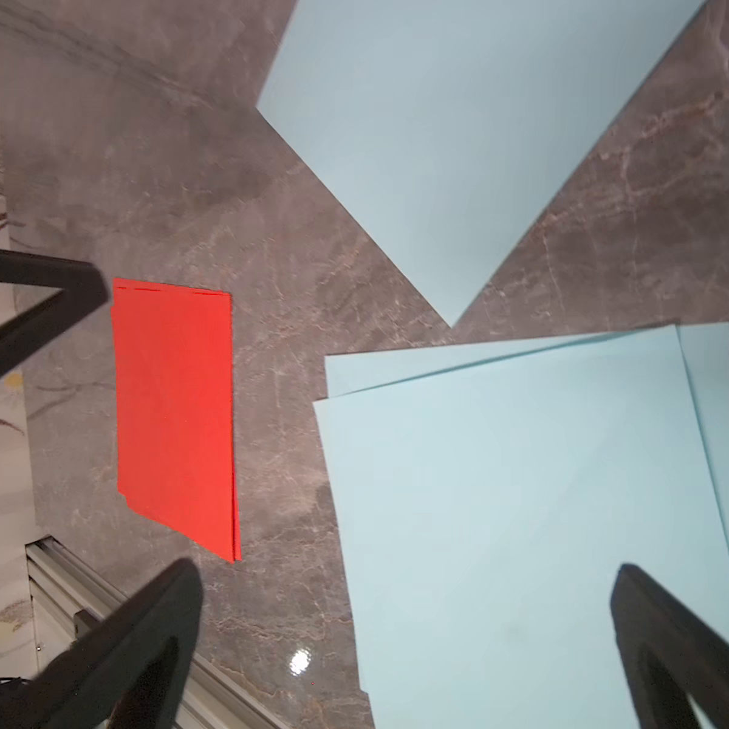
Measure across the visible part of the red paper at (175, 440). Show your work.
Actual size ≈ 19.9 cm
Edges: (169, 285), (180, 532)
Size in the image = √((180 - 169)² + (532 - 285)²) = 247 px
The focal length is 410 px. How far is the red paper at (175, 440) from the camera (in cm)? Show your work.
Distance from the camera = focal length × actual size / size in the image = 410 × 19.9 / 247 = 33.0 cm
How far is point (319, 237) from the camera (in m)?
0.240
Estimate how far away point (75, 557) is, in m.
0.533
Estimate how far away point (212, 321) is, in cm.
30.8
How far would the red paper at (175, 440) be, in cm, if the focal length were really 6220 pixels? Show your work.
Distance from the camera = focal length × actual size / size in the image = 6220 × 19.9 / 247 = 501.1 cm
